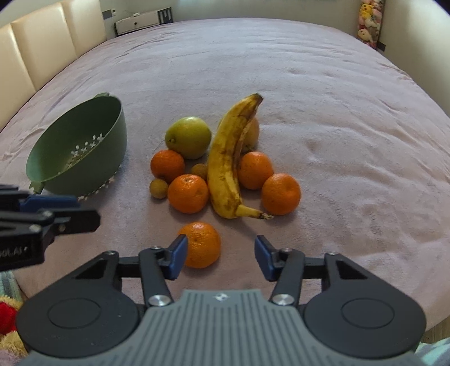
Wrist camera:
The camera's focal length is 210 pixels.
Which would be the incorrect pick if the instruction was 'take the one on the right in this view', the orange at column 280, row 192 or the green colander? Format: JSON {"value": "the green colander"}
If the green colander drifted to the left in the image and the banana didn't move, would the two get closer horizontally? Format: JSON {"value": "no"}
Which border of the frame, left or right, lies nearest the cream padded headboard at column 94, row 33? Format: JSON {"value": "left"}
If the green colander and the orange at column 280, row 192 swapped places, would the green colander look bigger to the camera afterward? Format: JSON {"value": "yes"}
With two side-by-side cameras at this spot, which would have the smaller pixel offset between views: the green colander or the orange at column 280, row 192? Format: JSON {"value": "the green colander"}
